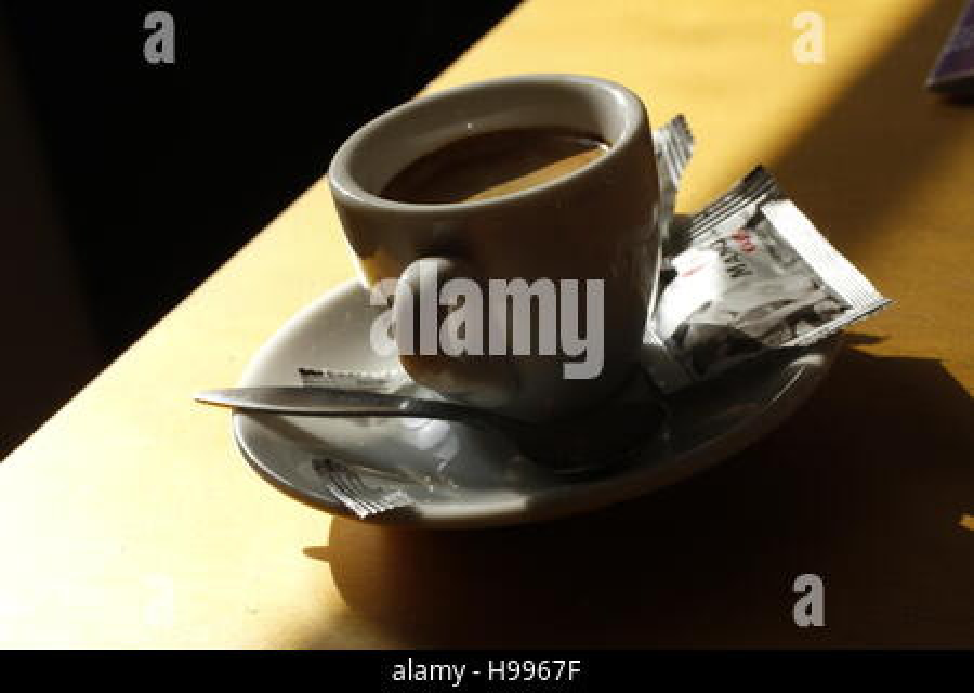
Input: depth from camera for the spoon handle at (332, 403)
Output: 42.2 cm.
Input: Say how far the sugar packet at (749, 286) is from point (617, 548).
Output: 8.0 cm.
Input: What is the depth value of the sugar packet at (749, 286)?
Output: 44.4 cm.
Input: Estimate the distance that separates the cup rim at (375, 124) and the spoon handle at (332, 403).
Output: 6.7 cm.
